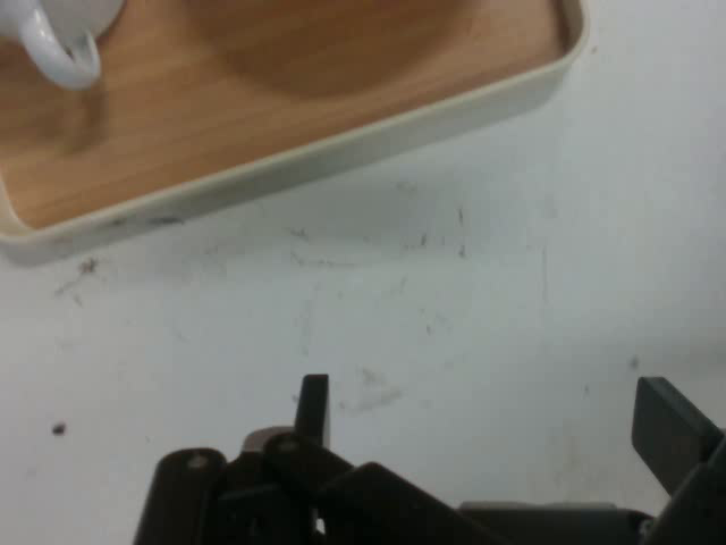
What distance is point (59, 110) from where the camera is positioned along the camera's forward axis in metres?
0.337

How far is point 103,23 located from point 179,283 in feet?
0.414

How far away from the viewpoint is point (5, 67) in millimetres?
338

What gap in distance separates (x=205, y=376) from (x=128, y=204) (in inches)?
3.52

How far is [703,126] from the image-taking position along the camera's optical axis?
310mm

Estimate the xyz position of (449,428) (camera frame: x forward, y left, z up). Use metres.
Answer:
(0.324, -0.041, -0.074)

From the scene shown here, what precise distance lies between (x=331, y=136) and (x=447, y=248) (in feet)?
0.247

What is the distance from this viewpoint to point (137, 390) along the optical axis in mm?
335

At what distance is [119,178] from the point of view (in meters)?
0.336

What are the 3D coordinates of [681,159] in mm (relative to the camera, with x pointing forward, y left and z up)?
(312, -143, 51)

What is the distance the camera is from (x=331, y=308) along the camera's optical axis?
1.073ft

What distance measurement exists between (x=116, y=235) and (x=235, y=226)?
0.059 metres

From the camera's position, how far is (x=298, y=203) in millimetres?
327

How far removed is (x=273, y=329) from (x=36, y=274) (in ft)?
0.394

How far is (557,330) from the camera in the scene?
12.55 inches

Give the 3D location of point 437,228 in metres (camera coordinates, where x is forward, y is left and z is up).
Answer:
(0.322, -0.035, 0.020)

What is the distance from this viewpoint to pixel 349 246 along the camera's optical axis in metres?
0.326

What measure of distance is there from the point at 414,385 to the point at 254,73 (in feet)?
0.546
